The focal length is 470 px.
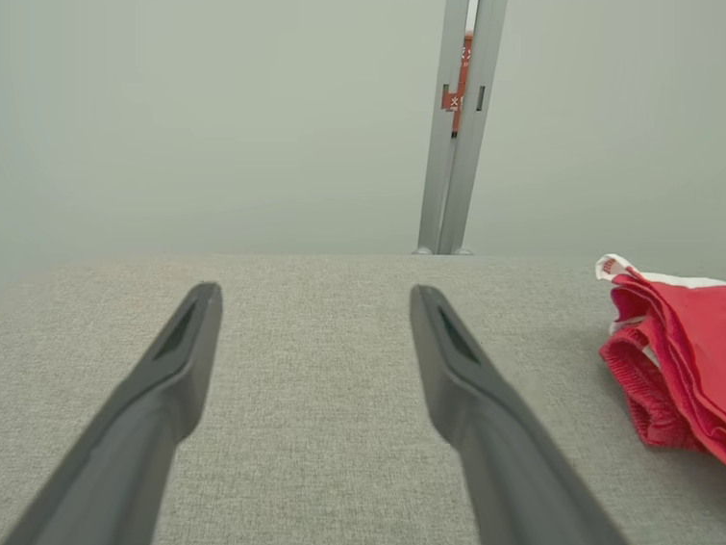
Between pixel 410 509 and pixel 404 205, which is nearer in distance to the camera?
pixel 410 509

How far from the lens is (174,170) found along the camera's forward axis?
2.359 feet

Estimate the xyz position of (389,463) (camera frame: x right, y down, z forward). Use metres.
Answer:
(0.014, 0.103, 0.257)

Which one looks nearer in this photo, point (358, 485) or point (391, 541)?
point (391, 541)

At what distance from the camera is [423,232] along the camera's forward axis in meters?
0.815

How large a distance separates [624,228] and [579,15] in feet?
1.151

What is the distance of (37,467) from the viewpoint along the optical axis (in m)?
0.234

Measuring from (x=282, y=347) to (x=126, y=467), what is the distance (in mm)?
277

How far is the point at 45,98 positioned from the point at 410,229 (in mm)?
609

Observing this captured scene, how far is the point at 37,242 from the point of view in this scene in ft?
2.454

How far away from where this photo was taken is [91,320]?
35.8 cm

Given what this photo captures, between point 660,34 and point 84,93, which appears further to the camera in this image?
point 660,34

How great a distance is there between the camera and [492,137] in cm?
74.7

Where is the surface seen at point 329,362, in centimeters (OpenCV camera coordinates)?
(-2.3, 6.2, 32.3)

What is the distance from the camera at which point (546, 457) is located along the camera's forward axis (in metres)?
0.070

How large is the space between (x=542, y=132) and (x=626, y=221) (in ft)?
0.737

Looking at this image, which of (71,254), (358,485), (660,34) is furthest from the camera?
(71,254)

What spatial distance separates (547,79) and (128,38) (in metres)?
0.603

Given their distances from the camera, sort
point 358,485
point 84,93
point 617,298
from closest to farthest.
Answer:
point 358,485 → point 617,298 → point 84,93

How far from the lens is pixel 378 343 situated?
13.65 inches

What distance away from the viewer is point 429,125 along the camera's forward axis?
731mm

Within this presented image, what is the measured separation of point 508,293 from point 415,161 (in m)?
0.381

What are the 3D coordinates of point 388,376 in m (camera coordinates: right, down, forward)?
(0.017, 0.069, 0.317)
